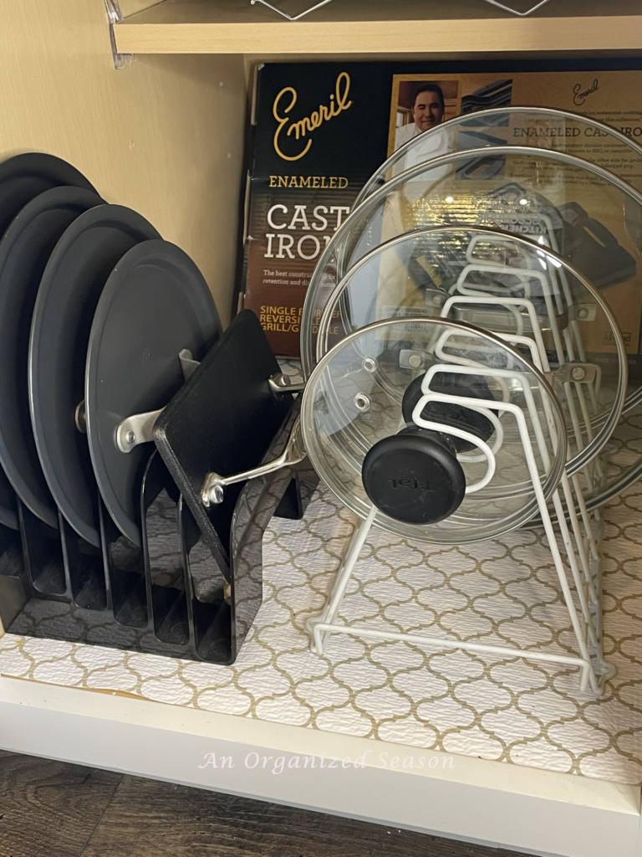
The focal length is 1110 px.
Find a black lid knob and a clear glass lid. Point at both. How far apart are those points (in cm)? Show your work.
Black lid knob: pixel (415, 476), depth: about 69.2 cm
Clear glass lid: pixel (503, 310), depth: about 79.9 cm
Offset in the image plane: about 13.6 cm
Depth offset = 79.9 - 69.2 = 10.7 cm
Straight-line distance = sqrt(offset in the image plane^2 + depth offset^2) = sqrt(13.6^2 + 10.7^2) = 17.3 cm
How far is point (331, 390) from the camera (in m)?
0.735
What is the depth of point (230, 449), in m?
0.786
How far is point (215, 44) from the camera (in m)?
0.809
